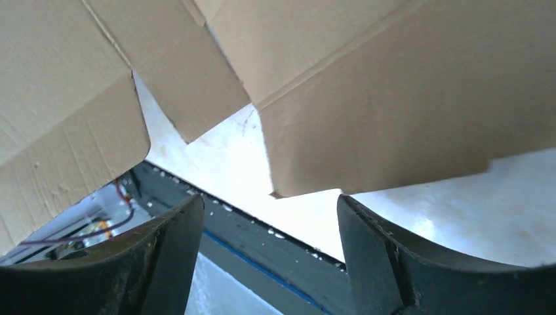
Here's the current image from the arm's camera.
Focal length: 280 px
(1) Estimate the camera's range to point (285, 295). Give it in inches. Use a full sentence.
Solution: Relative to the camera, point (285, 295) sits at a depth of 11.0 in.
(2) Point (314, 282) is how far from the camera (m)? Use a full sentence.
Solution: Seen from the camera, point (314, 282) lies at a depth of 0.237 m.
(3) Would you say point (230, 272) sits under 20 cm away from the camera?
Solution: No.
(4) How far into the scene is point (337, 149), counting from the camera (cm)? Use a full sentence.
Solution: The range from the camera to point (337, 149) is 15.8 cm.
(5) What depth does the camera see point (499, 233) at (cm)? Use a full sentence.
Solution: The distance from the camera to point (499, 233) is 12.2 cm.
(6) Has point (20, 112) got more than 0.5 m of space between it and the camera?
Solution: No.
